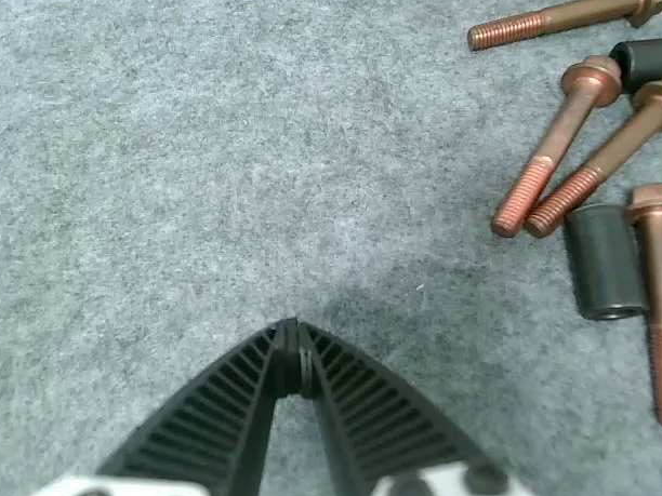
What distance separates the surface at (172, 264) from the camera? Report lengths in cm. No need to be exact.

18

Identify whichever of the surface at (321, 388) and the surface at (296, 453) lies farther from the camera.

surface at (296, 453)

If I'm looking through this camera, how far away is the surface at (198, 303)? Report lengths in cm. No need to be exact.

17

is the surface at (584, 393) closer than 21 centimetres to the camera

Yes

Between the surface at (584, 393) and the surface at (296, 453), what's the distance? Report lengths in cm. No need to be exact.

9

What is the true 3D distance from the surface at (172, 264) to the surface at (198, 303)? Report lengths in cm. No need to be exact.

2

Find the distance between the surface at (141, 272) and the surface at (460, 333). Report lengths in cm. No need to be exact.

11

